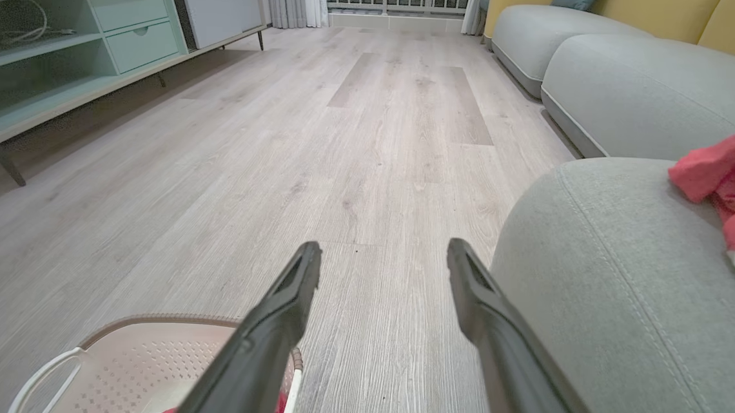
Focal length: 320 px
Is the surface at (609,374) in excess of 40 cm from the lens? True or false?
False

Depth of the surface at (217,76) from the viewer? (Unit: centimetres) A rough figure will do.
Close to 199 cm.

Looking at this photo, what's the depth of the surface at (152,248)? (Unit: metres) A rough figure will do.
Close to 0.79 m.

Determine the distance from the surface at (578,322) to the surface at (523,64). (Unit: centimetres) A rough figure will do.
Approximately 179 cm.

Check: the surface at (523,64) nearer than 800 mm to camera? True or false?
False

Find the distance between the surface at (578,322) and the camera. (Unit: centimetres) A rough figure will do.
Close to 28 cm.

